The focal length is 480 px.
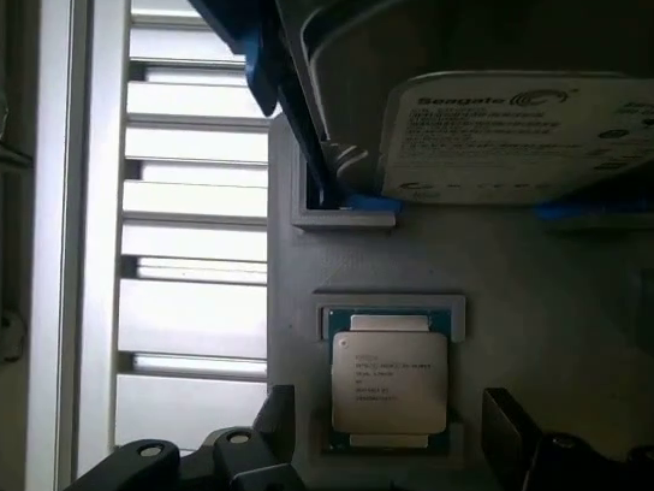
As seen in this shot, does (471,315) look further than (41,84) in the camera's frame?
No

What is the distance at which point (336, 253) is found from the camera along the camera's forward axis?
0.183 metres

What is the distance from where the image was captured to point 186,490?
9.3 cm

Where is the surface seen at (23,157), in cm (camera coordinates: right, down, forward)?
(-28.2, -8.2, 45.2)

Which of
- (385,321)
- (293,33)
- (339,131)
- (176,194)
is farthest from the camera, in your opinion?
(176,194)

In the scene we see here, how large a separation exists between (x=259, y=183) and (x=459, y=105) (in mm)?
130

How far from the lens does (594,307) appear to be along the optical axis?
0.176m

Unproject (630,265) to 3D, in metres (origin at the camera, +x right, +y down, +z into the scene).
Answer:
(0.116, 0.008, 0.175)

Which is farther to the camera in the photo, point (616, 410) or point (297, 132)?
point (616, 410)

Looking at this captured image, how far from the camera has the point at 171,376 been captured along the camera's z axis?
7.77 inches

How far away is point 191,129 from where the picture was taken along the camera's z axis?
19.7cm

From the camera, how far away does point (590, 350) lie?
175mm

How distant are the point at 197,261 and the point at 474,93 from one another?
0.151 metres

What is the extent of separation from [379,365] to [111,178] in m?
0.132

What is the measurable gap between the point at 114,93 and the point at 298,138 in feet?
0.447

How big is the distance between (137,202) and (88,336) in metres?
0.059

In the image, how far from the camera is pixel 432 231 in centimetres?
18.1

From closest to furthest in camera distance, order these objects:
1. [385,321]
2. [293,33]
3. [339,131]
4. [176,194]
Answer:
1. [293,33]
2. [339,131]
3. [385,321]
4. [176,194]

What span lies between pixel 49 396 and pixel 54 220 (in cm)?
7.3

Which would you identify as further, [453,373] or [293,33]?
[453,373]

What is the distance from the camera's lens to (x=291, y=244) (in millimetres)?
185

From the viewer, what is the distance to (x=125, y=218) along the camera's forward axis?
0.199 meters

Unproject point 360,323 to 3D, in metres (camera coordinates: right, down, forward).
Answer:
(0.012, 0.028, 0.171)
